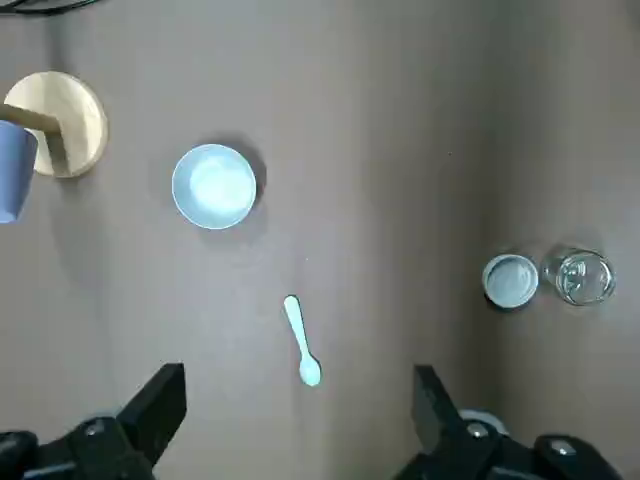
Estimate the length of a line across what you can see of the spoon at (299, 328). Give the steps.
True size ≈ 15.7 cm
Endpoints: (292, 295), (313, 386)
Apparent size = √((313 − 292)² + (386 − 295)²) = 93 px
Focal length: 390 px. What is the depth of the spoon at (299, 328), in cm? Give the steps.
Distance from the camera = focal length × true size / apparent size = 390 × 15.7 / 93 = 65.8 cm
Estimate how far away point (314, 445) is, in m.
0.655
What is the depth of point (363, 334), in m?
0.628
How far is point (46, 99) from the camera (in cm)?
55.0
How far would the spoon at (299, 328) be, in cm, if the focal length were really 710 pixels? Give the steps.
Distance from the camera = focal length × true size / apparent size = 710 × 15.7 / 93 = 119.9 cm
